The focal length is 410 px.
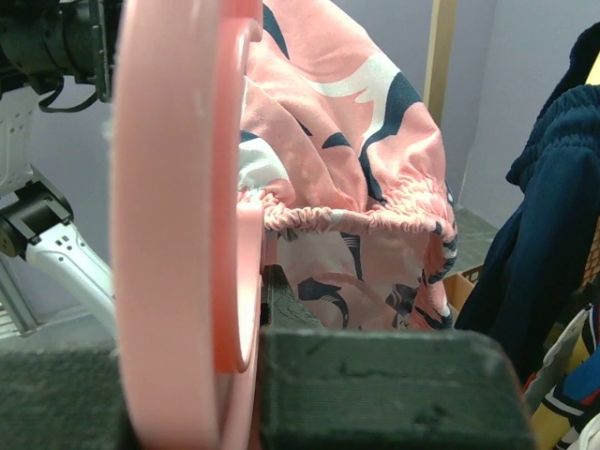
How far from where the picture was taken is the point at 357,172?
0.505 feet

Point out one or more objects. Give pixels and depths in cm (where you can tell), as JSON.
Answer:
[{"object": "hanger", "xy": [170, 187]}, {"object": "shorts", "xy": [348, 122], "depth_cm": 16.8}]

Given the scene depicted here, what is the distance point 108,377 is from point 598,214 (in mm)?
293

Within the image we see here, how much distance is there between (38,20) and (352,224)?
325mm

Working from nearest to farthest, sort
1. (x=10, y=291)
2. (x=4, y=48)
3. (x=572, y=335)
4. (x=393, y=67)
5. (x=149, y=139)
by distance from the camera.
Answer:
1. (x=149, y=139)
2. (x=393, y=67)
3. (x=572, y=335)
4. (x=4, y=48)
5. (x=10, y=291)

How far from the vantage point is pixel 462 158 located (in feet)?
3.303

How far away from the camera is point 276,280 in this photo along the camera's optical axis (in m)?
0.123

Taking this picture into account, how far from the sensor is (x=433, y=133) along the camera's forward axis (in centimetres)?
15.6

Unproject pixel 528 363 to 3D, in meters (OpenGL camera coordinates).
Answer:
(0.138, -0.084, -0.255)

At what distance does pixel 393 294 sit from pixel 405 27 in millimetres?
769

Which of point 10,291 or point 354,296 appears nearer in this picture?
point 354,296

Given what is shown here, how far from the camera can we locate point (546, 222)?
24.1cm

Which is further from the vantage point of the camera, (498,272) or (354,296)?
(498,272)

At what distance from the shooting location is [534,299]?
9.65 inches

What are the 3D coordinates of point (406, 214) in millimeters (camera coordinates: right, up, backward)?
(35, 4, -137)

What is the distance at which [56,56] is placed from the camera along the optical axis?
312 mm

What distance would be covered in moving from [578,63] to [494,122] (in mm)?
560

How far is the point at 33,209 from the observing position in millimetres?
507
